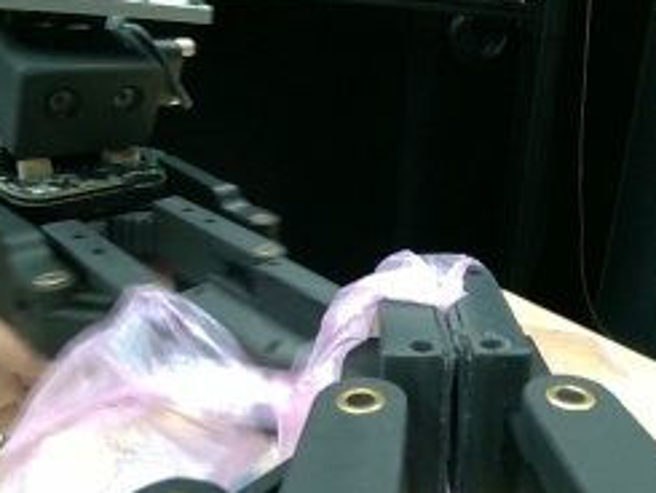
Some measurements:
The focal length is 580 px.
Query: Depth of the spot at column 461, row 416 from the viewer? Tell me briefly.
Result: 0.08m.
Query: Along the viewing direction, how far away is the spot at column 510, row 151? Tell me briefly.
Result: It's about 1.62m away.
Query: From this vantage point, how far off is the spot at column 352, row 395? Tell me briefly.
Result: Close to 0.07m.
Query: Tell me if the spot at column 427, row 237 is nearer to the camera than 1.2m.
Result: no
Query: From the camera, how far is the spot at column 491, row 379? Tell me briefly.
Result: It's 0.08m away.
